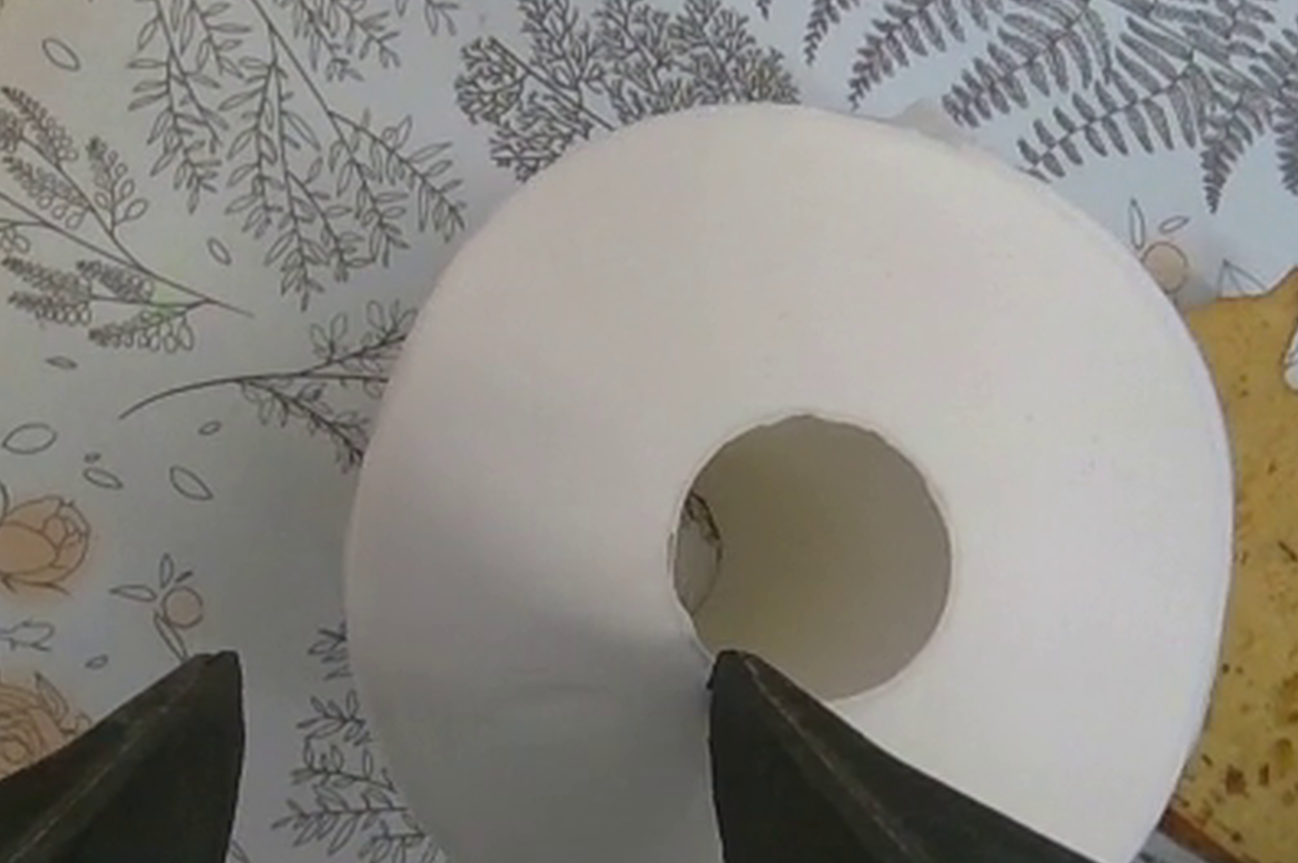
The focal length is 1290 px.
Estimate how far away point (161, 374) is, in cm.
24.3
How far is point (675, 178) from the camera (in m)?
0.153
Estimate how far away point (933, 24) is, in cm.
26.0
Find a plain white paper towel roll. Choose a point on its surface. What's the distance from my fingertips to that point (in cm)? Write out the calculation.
Where the fingertips would meet: pixel (473, 686), depth ≈ 14.9 cm
Plain white paper towel roll: pixel (799, 374), depth ≈ 15.4 cm
Ahead = object depth − fingertip depth = 15.4 − 14.9 = 0.5 cm
Right of the fingertips ≈ 3.9 cm
Down from the fingertips ≈ -3.7 cm
Total distance = √(ahead² + right² + down²) = √(0.5² + 3.9² + (-3.7)²) = 5.4 cm
